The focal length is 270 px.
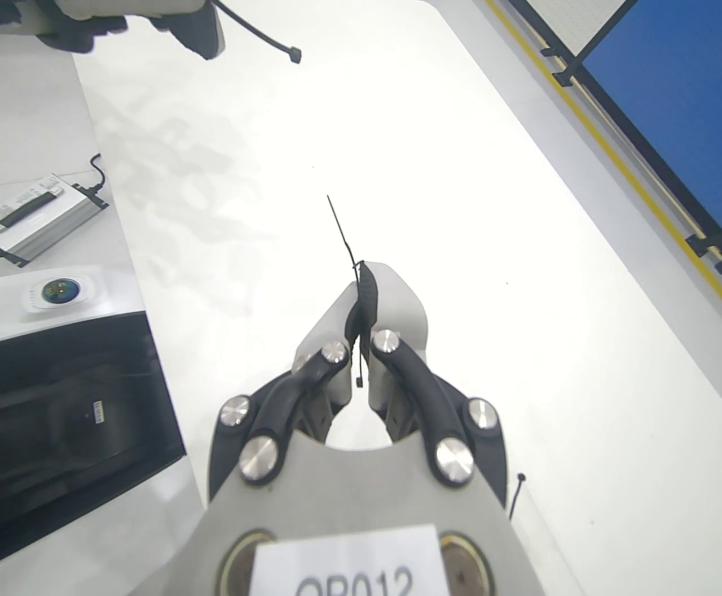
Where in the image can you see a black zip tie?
[343,235]

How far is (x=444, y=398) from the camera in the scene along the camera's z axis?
65mm

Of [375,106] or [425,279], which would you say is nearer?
[425,279]

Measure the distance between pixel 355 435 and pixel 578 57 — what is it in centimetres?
309.8

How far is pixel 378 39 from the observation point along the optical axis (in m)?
0.423

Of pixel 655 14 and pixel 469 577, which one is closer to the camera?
pixel 469 577

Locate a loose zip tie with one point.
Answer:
(515, 494)

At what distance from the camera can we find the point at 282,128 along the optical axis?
313mm

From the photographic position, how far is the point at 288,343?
9.12 inches

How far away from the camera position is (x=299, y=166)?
0.986 ft

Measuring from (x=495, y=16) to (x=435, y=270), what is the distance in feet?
9.619

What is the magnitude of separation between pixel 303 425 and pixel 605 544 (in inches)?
14.65

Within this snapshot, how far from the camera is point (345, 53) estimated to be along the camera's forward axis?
1.282 ft

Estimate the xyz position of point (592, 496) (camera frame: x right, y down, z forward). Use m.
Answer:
(0.232, 0.214, 0.254)

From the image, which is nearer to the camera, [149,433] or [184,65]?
[184,65]

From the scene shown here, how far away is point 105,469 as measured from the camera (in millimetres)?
480

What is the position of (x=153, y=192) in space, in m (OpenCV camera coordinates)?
(-0.205, -0.090, 0.247)

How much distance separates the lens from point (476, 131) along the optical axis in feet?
1.330

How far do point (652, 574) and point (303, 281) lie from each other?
452mm
